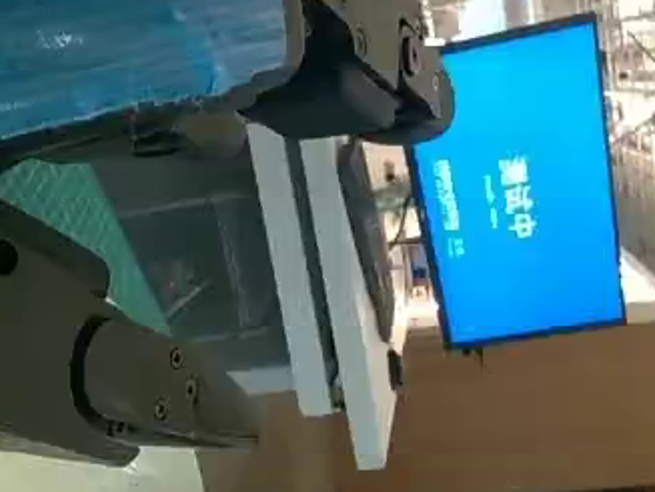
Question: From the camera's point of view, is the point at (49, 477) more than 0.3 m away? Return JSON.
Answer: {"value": true}

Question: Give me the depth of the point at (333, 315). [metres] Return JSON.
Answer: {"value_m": 1.39}

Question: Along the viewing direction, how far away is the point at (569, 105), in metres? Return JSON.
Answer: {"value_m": 1.31}

